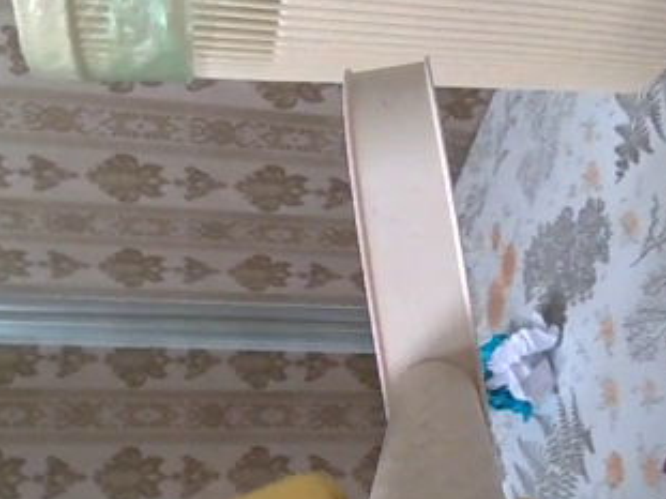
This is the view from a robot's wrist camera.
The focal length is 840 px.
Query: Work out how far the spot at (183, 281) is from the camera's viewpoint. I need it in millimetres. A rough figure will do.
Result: 953 mm
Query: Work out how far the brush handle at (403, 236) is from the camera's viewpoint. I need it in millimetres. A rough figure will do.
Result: 193 mm
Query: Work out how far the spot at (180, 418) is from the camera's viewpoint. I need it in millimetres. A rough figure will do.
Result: 933 mm
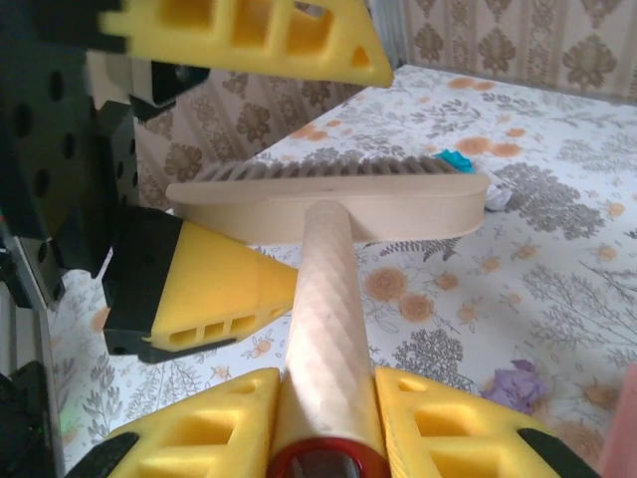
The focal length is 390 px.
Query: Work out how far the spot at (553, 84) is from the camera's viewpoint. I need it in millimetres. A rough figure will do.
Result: 568 mm
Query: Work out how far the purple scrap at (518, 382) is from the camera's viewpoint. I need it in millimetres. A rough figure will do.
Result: 248 mm
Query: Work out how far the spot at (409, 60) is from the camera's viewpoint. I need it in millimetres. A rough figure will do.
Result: 772 mm
